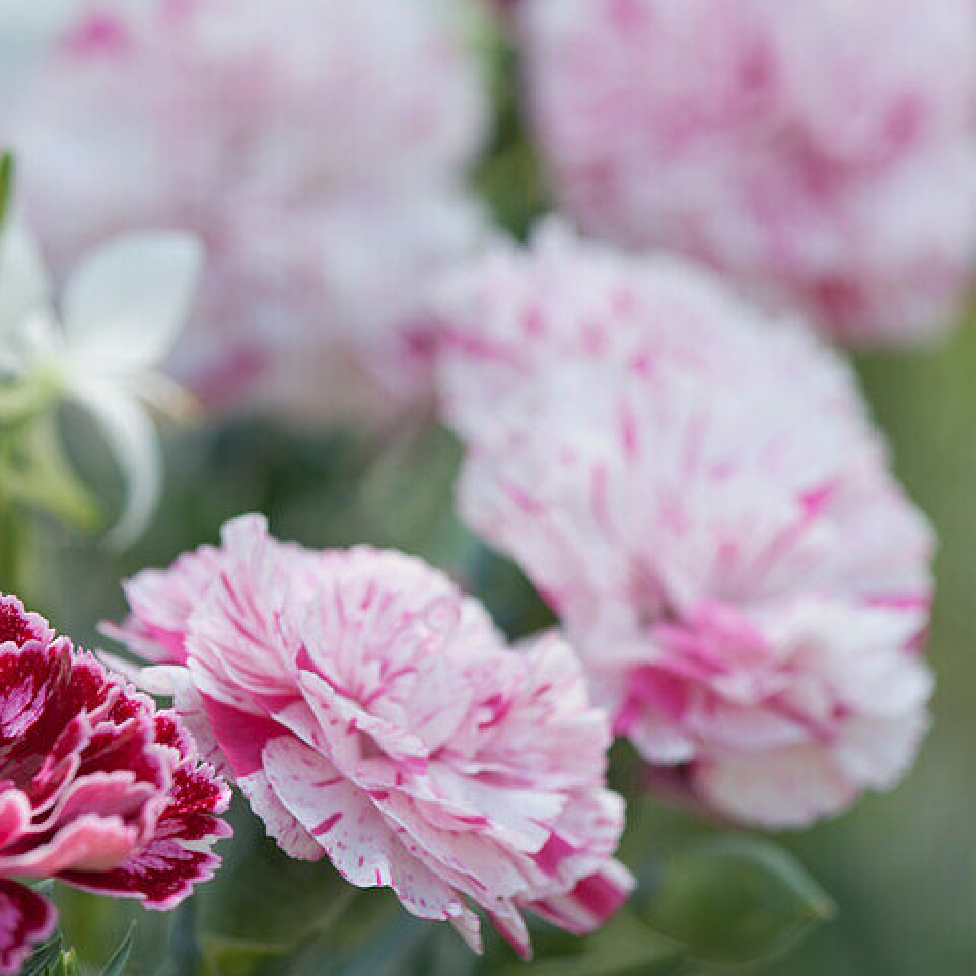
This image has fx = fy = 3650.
Query: Checking: how far is the spot at (362,193) from my camera right now?
A: 122 cm
B: 47 cm
C: 76 cm
D: 29 cm
Result: B
Query: Checking: how far is the blurred pink carnation @ (699,520) from my camera right now?
A: 36 cm
B: 159 cm
C: 76 cm
D: 17 cm
Result: A
Query: Checking: how far is the spot at (761,613) from my camera right now?
A: 36 cm
B: 156 cm
C: 325 cm
D: 75 cm
Result: A
